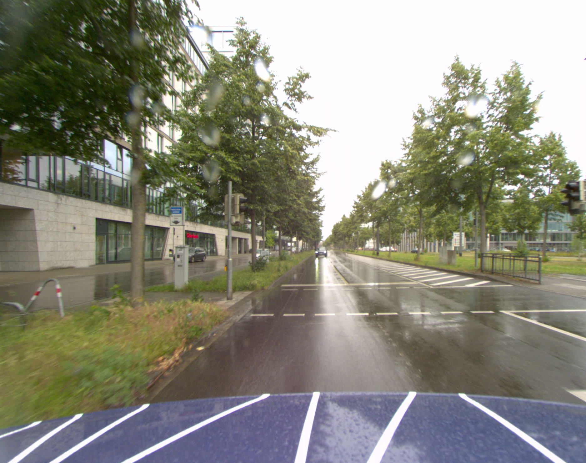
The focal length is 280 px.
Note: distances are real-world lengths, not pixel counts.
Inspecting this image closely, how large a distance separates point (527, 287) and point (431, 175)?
805cm

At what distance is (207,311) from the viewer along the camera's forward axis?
6.37 meters

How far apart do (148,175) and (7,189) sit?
53.9 ft

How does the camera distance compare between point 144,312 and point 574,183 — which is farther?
point 574,183

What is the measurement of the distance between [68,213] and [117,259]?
5.80m

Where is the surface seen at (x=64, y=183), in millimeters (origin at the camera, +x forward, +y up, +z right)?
(20150, 3021, -14648)

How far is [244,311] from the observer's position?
7.44m

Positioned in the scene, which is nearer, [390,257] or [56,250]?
[56,250]

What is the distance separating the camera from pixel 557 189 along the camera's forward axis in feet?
66.1

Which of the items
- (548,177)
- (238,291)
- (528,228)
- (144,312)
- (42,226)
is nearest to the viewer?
(144,312)

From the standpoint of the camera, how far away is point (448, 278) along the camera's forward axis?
10866 millimetres

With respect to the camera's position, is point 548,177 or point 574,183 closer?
point 574,183

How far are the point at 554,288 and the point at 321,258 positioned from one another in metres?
40.8

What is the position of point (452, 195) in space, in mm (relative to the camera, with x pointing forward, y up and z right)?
(15624, 2000, 9151)

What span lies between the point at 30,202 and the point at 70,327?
56.0ft

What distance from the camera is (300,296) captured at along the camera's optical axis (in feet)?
31.0

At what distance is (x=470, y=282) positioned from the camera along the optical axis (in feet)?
31.6

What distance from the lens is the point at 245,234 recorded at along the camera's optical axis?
63.4 meters

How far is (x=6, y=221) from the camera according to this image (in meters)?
18.0

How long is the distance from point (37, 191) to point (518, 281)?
24.6 m

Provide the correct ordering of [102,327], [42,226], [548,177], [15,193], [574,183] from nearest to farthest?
[102,327] → [574,183] → [15,193] → [42,226] → [548,177]

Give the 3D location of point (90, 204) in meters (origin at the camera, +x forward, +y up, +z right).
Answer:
(21.78, 1.79, -14.22)

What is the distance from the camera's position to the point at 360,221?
2087 inches
